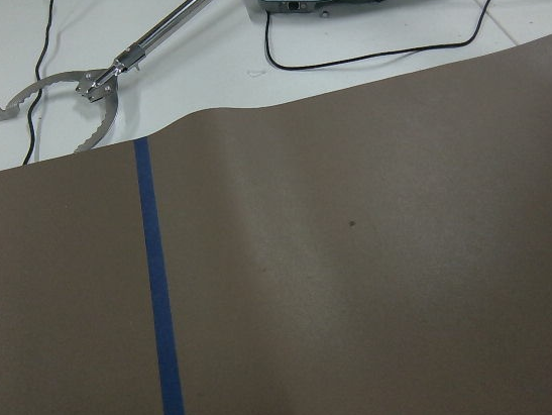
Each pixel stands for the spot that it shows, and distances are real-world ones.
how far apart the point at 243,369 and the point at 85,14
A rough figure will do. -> 23 inches
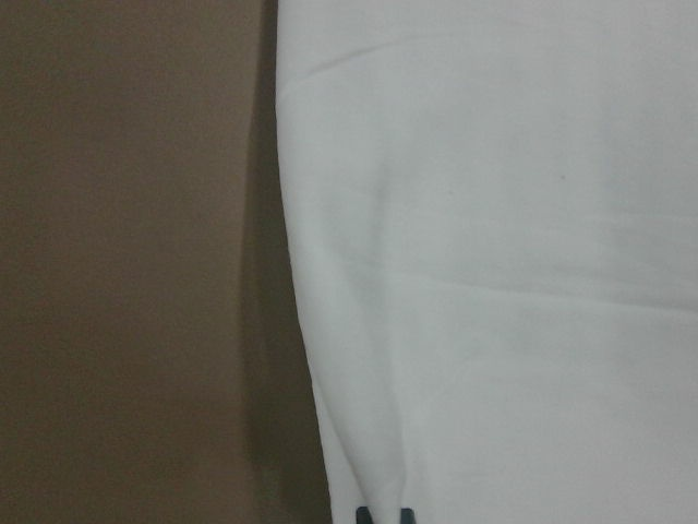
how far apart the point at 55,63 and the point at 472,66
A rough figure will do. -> 6 inches
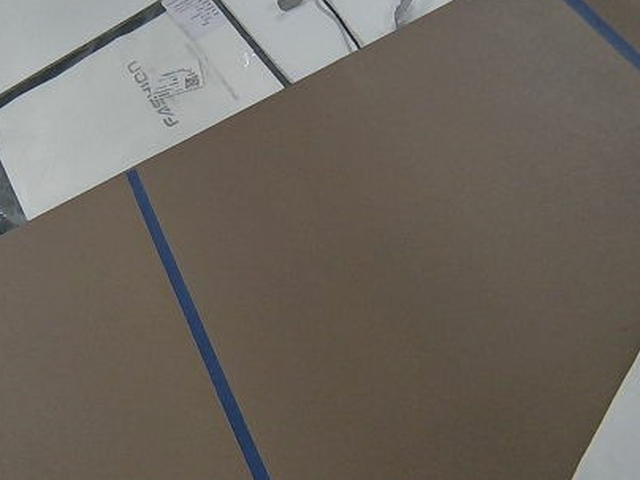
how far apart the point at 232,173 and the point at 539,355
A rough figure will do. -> 11 inches
